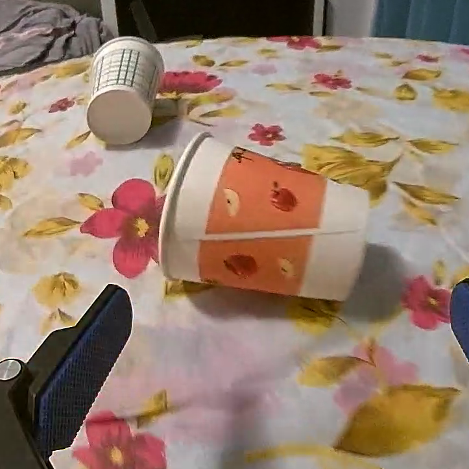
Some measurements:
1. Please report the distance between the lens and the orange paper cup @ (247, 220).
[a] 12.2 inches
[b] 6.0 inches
b
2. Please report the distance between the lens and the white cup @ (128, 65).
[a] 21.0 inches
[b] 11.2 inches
b
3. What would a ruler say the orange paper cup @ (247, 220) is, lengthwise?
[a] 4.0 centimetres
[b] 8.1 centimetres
b
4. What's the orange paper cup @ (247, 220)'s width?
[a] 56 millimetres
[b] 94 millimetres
a
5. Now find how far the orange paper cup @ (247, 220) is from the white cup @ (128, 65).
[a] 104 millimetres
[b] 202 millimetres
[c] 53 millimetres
b
